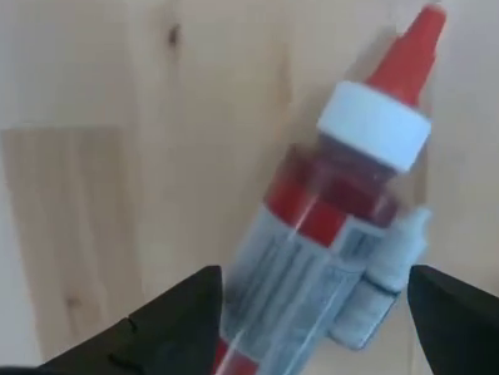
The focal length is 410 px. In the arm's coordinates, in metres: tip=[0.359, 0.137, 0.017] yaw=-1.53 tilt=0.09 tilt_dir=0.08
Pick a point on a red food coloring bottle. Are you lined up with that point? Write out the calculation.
Red food coloring bottle: at (307, 251)
Where the gripper would land: (316, 280)
Offset right in the image ≈ -0.004 m
Offset up in the image ≈ 0.009 m
Image right, in the arm's axes = (cos(yaw), sin(yaw)) = (cos(-1.53), sin(-1.53)) = (0.041, -0.999)
Image up, in the arm's axes = (-sin(yaw), cos(yaw)) = (0.999, 0.041)
Move = offset right · image right + offset up · image up = -0.004 · (0.041, -0.999) + 0.009 · (0.999, 0.041) = (0.009, 0.004) m
Goal = tip + move = (0.359, 0.137) + (0.009, 0.004) = (0.368, 0.141) m
Distance to move = √(0.009² + 0.004²) = 0.010 m
Lined up (within 0.02 m)? 0.010 < 0.02, so yes
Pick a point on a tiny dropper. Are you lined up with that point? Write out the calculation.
Tiny dropper: at (383, 284)
Where the gripper would land: (316, 280)
Offset right in the image ≈ 0.021 m
Offset up in the image ≈ -0.007 m
Image right, in the arm's axes = (cos(yaw), sin(yaw)) = (cos(-1.53), sin(-1.53)) = (0.041, -0.999)
Image up, in the arm's axes = (-sin(yaw), cos(yaw)) = (0.999, 0.041)
Move = offset right · image right + offset up · image up = 0.021 · (0.041, -0.999) + (-0.007) · (0.999, 0.041) = (-0.006, -0.021) m
Goal = tip + move = (0.359, 0.137) + (-0.006, -0.021) = (0.353, 0.116) m
Distance to move = √((-0.006)² + (-0.021)²) = 0.022 m
Lined up (within 0.02 m)? 0.022 ≥ 0.02, so no
